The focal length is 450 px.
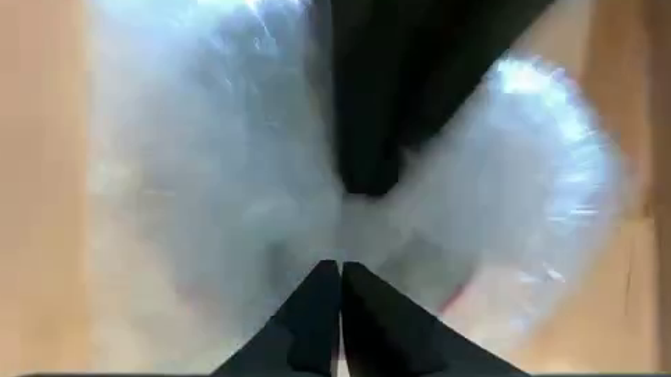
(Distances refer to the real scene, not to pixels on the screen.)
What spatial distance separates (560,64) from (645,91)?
0.148 ft

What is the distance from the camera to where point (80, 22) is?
0.185 m

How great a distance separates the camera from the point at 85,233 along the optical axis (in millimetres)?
187

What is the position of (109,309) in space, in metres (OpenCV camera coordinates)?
(-0.098, 0.053, 0.187)

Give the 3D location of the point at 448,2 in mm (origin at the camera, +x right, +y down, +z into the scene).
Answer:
(18, -30, 75)

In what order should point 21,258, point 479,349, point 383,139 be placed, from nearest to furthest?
point 479,349, point 383,139, point 21,258

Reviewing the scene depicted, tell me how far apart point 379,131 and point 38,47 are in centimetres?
16.9

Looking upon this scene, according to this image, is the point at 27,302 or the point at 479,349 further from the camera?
the point at 27,302

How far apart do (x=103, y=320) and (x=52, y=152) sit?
76 millimetres

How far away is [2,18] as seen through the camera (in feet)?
0.595

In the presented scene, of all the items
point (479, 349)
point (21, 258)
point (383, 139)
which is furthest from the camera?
point (21, 258)

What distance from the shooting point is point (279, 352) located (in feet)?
0.202

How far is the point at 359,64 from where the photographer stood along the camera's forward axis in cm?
8.4

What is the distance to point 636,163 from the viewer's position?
0.728 ft

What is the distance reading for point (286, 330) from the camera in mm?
68

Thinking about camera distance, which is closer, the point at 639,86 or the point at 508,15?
the point at 508,15

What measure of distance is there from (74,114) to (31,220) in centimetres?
5.0

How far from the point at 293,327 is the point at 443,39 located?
54 mm

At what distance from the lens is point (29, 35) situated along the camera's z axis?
183mm

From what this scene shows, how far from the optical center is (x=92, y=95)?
0.611 feet

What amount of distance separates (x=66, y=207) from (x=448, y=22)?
0.177 m

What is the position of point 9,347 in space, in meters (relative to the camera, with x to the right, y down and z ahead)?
(-0.144, 0.070, 0.186)

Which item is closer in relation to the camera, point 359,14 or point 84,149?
point 359,14
